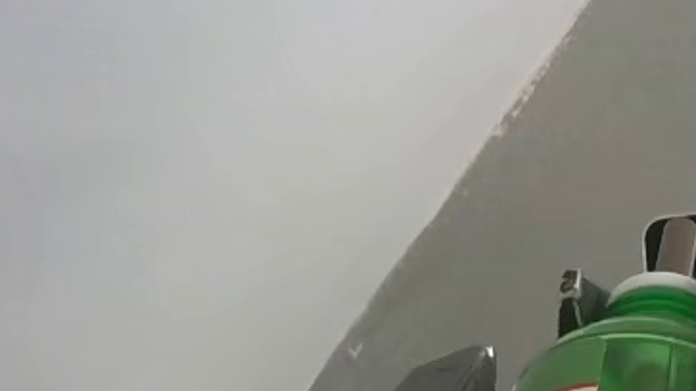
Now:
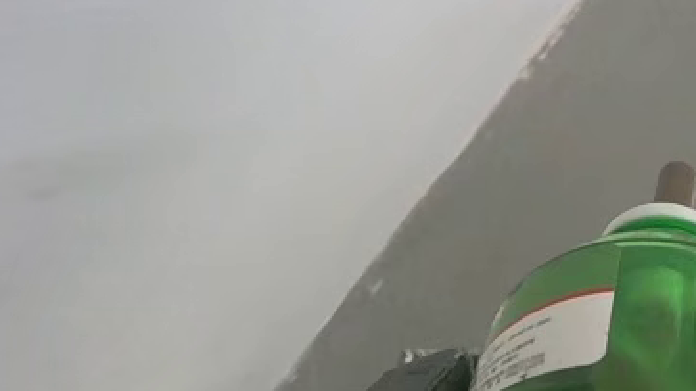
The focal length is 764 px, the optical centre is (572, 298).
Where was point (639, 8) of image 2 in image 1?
[610, 62]
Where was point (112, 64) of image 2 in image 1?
[55, 158]
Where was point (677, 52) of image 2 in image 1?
[650, 103]
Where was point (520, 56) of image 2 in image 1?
[493, 115]
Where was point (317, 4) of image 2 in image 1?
[276, 81]
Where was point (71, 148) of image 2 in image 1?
[15, 245]
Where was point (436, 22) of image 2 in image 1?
[403, 88]
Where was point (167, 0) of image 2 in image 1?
[112, 91]
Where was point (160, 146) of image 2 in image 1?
[114, 234]
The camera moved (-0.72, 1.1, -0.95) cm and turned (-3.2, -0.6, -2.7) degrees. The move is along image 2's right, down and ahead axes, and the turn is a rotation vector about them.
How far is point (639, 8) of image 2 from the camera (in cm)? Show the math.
Match in image 1: (610, 62)
Lens distortion: small
Corrected for the turn = (610, 62) rotated by (3.2, 0.6, 2.7) degrees = (631, 17)
Disparity in y = 17 - 8 = 9 px, too small to triangulate
Depth by eye ~ 63.1 cm
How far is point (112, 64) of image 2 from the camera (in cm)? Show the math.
Match in image 1: (55, 158)
Lens distortion: small
Corrected for the turn = (55, 158) rotated by (3.2, 0.6, 2.7) degrees = (68, 90)
Disparity in x = 68 - 112 = -44 px
Pixels from centre = 68 - 572 = -504 px
Depth = (focal length * move right - pixels from centre * move ahead) / disparity = (764 * (-0.72) - (-504) * (-0.95)) / (-44) = (-550.08 - 478.8) / (-44) = -1028.88 / (-44) = 23.4 cm
